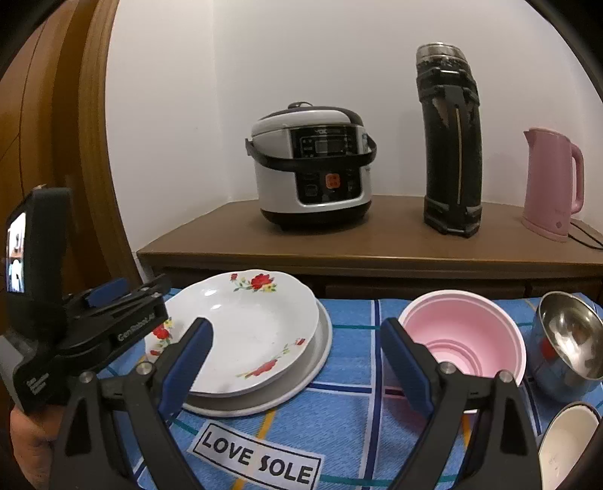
What distance is the plain grey-white plate near (302, 385) from the camera at? Use cm. No need to be exact.
I'd say 17 cm.
Which one is more in the foreground, the rice cooker near (313, 170) or the spot at (395, 196)?
The nearer one is the rice cooker near (313, 170).
Is the camera more than 7.9 cm away from the pink bowl near (464, 336)?
Yep.
The wooden sideboard near (377, 249) vs the spot at (232, 140): is the first one nearer the camera?
Yep.
Answer this for the image: the spot at (305, 72) closer to the camera than the black flask near (450, 151)?
Nope.
If I drew a straight line from the black flask near (450, 151) to the pink bowl near (464, 336), how long would it be? Use cm. No need to be exact.
Somewhere around 26 cm.
How much farther from the viewer is the spot at (234, 362) than the spot at (268, 366)? Use cm. No need to be exact.
4 cm farther.
